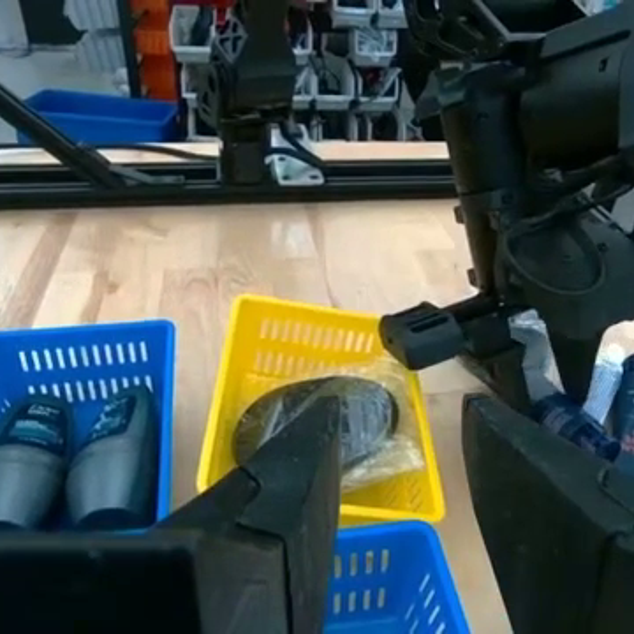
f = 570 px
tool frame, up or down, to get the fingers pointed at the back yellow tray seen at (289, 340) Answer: For pointing at the back yellow tray seen at (289, 340), the required vertical shift in the end effector's frame is down.
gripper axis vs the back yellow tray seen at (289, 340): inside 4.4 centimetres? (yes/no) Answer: no
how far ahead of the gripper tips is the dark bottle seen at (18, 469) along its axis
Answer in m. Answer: The forward offset of the dark bottle seen at (18, 469) from the gripper's fingertips along the gripper's pointing direction is 0.136 metres.
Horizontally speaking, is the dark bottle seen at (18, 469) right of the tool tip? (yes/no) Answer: no
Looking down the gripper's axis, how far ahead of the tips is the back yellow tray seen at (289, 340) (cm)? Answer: Along where the gripper points, the separation between its tips and the back yellow tray seen at (289, 340) is 24.9 centimetres.
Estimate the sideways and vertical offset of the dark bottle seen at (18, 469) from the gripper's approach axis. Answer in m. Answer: To center the dark bottle seen at (18, 469) on the tool axis, the gripper moves 0.169 metres left and 0.109 metres down.
